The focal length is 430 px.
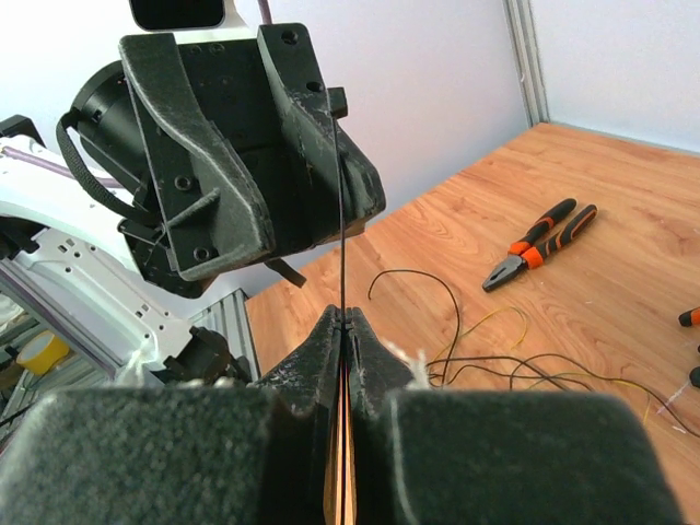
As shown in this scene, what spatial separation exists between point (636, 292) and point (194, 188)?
0.503 meters

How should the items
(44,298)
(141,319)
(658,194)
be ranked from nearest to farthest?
(141,319), (658,194), (44,298)

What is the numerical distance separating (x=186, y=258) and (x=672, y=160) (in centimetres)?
72.3

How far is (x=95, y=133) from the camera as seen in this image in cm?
23.7

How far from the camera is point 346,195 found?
0.433ft

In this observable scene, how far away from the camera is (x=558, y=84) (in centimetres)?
82.0

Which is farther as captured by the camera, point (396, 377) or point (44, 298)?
point (44, 298)

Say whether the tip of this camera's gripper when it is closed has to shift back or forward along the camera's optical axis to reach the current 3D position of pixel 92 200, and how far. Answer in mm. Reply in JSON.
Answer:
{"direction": "forward", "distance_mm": 194}

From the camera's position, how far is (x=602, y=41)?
678 mm

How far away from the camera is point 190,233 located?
165mm

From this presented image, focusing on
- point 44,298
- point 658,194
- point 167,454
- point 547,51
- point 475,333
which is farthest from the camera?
point 547,51

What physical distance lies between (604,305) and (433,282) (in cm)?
22.7

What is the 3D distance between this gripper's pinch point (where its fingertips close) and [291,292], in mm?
648

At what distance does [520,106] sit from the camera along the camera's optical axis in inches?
35.03

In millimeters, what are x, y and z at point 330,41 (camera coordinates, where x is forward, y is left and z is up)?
(725, 27, 375)

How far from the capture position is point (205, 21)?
0.199 meters

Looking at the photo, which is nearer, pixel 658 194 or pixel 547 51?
pixel 658 194

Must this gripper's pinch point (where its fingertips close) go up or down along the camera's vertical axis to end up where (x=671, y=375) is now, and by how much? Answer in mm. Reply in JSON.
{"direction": "down", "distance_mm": 90}

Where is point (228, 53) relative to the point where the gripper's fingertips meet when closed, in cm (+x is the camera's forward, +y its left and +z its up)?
(3.2, 4.5, 10.8)

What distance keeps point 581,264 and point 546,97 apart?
484 millimetres

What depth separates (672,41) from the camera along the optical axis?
1.896 feet

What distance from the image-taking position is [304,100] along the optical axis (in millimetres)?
164

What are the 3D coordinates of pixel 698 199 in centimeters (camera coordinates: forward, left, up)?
(54.2, -45.3, 7.7)

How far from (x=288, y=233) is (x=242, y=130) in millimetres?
46

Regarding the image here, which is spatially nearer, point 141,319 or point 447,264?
point 141,319

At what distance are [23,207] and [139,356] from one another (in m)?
0.216

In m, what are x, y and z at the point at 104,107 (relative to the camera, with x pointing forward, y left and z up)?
(0.231, 0.133, 0.083)
